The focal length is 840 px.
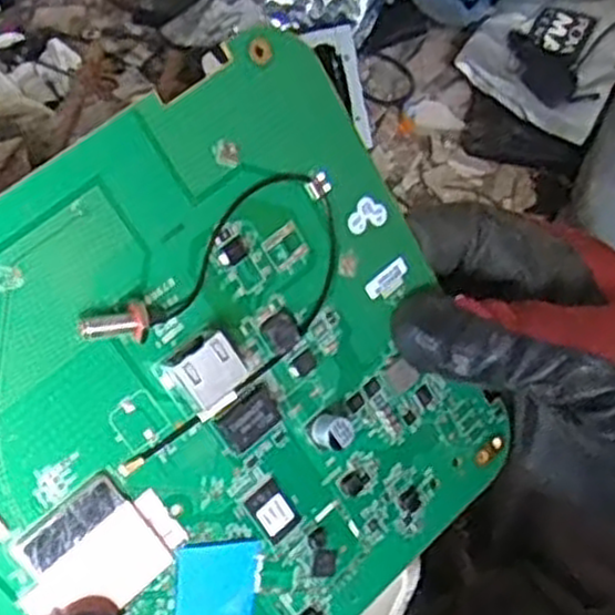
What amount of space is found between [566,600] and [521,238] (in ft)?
0.81

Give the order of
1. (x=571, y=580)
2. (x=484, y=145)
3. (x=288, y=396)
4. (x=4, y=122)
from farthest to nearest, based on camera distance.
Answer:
(x=484, y=145) > (x=4, y=122) > (x=571, y=580) > (x=288, y=396)

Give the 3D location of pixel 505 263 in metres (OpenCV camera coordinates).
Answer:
(0.064, -0.014, 0.280)

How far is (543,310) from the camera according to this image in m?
0.27

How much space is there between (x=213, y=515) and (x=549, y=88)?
0.98 m

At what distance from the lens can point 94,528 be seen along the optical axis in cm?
22.2

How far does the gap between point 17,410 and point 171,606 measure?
0.07 m

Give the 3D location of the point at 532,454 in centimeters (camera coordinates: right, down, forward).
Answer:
(8.2, 5.4, 30.5)

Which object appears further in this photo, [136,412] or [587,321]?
[587,321]

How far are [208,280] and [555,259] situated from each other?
11.8 cm

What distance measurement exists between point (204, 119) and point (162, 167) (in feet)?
0.06

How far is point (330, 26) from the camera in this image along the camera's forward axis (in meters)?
1.13

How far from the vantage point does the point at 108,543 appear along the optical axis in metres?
0.22

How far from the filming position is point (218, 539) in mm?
242

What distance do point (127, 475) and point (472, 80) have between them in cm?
100.0

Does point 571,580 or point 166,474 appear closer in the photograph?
point 166,474

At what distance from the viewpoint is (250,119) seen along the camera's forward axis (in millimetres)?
246

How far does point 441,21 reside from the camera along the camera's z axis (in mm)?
1175

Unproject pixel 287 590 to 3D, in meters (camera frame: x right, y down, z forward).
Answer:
(-0.006, 0.089, 0.255)

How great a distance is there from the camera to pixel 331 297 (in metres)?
0.26

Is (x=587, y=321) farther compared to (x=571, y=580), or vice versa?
(x=571, y=580)

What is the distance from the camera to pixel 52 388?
0.715 ft

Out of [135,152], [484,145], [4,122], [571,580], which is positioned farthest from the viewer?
[484,145]
